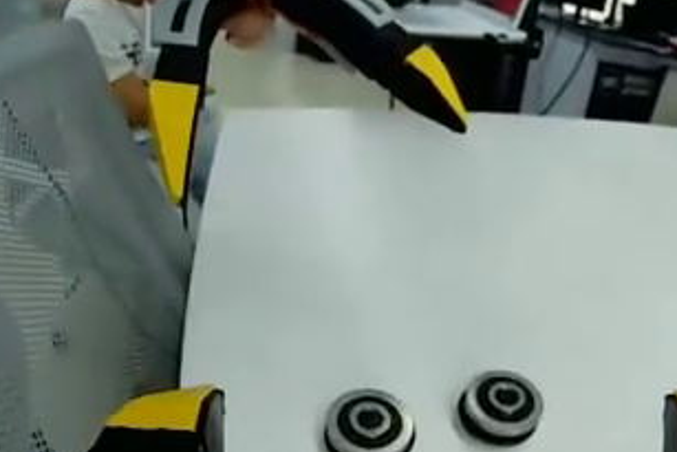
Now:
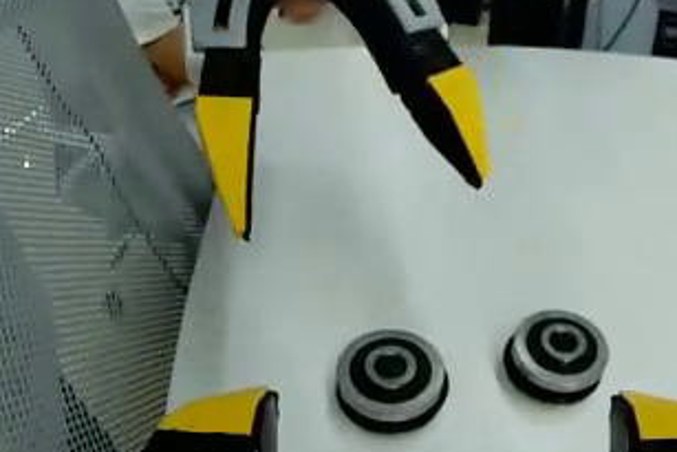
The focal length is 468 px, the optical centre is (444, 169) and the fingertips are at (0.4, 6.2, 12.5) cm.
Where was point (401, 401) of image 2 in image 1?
[378, 447]
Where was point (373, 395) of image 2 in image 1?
[356, 441]
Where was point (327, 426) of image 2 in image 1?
out of view
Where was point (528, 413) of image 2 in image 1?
out of view
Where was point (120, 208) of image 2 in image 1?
[78, 246]
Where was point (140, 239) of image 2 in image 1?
[96, 277]
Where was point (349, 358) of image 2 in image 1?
[336, 411]
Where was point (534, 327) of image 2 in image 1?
[483, 384]
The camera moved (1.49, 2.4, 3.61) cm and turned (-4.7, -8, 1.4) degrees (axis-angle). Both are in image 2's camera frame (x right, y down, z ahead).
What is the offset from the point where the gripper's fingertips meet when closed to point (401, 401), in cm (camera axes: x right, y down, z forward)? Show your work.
Same point in image 1: (378, 447)
Lens distortion: too large to triangulate
Depth ≈ 15.3 cm
Right of the camera ≈ -1.5 cm
Down from the camera ≈ 8.4 cm
From the fingertips = (right, down, depth) - fingertips = (-1.5, 8.4, 15.3) - (0.4, 6.2, 12.5) = (-1.9, 2.2, 2.8) cm
Between the fingers? no
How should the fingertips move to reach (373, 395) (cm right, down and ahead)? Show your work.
Same point in image 1: (356, 441)
Lens distortion: too large to triangulate
Depth ≈ 15.4 cm
Right of the camera ≈ -2.5 cm
Down from the camera ≈ 8.2 cm
From the fingertips = (right, down, depth) - fingertips = (-2.5, 8.2, 15.4) - (0.4, 6.2, 12.5) = (-2.9, 2.0, 2.9) cm
Between the fingers? no
